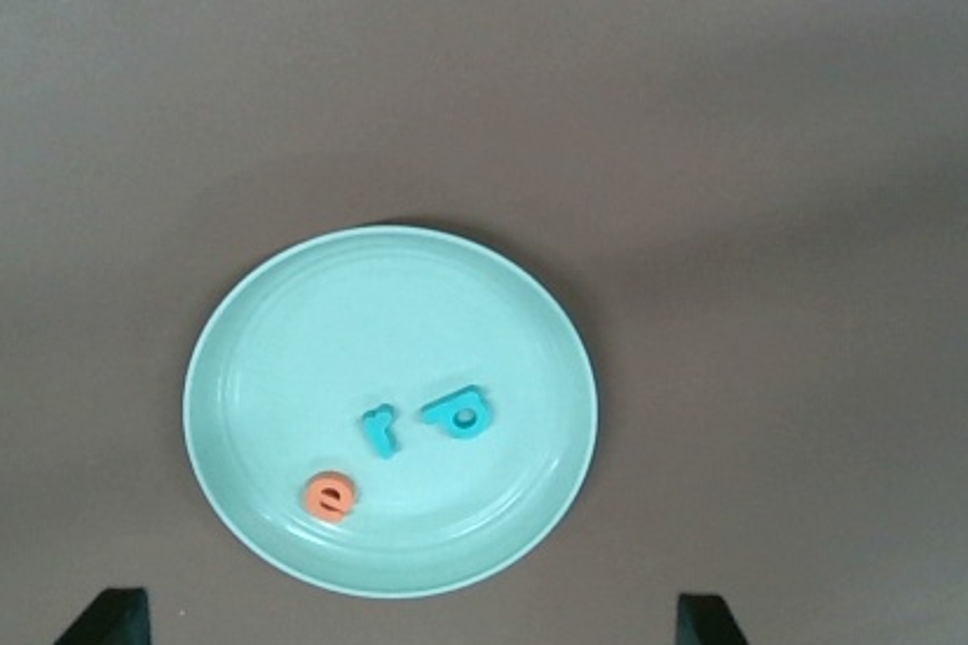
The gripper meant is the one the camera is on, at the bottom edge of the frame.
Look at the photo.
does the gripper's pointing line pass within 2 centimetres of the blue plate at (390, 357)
no
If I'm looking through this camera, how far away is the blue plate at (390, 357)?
44.8 centimetres
